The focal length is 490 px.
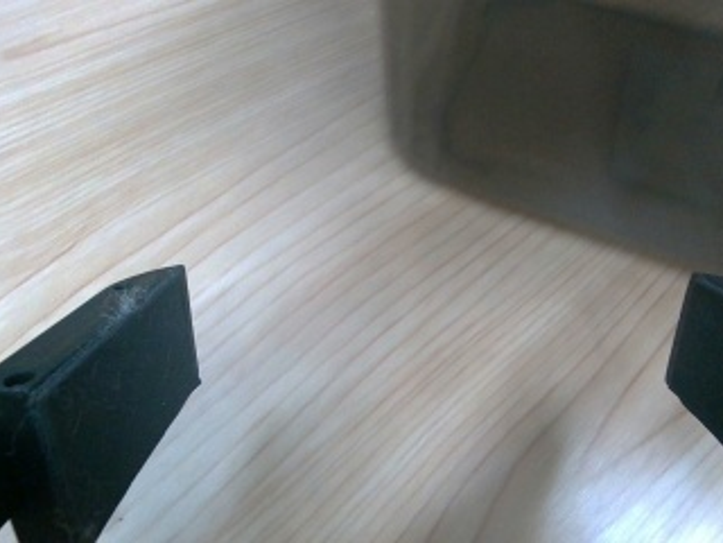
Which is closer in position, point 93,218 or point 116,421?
point 116,421

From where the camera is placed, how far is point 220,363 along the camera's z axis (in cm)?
12.5

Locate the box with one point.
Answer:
(640,125)

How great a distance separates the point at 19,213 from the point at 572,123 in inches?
7.07

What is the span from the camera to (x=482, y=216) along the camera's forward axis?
148mm

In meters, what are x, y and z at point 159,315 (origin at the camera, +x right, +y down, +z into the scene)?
(-0.030, 0.007, 0.075)

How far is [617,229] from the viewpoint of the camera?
0.480 ft

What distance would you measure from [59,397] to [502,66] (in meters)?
0.178

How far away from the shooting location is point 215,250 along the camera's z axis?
0.467 ft

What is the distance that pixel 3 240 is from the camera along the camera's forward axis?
144mm

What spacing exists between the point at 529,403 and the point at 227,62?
6.16 inches

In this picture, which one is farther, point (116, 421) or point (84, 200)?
point (84, 200)

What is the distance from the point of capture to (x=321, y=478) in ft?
0.368

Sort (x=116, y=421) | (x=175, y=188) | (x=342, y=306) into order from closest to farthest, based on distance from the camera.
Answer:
(x=116, y=421) < (x=342, y=306) < (x=175, y=188)

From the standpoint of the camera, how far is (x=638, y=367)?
0.125 m

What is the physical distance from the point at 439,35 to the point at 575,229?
0.325 feet

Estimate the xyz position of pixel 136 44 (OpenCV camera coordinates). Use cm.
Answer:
(-8.4, -8.5, 18.8)

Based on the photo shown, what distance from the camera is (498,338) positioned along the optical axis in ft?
0.423
